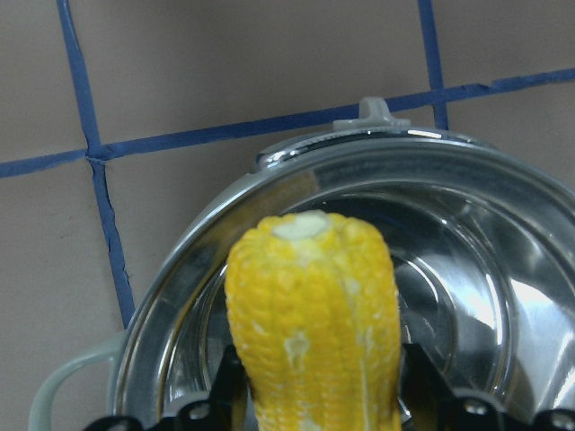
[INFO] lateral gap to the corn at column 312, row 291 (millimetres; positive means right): -5
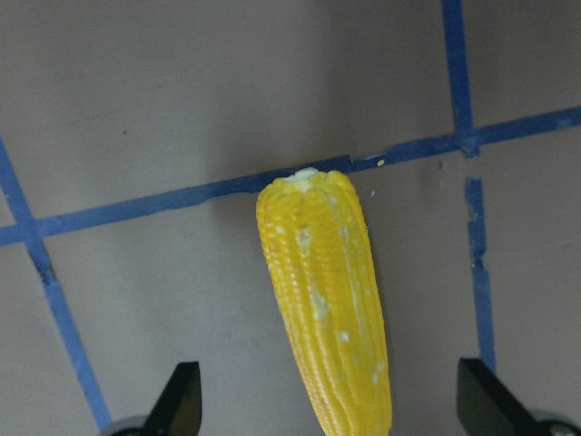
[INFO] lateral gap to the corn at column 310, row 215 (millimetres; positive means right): -5
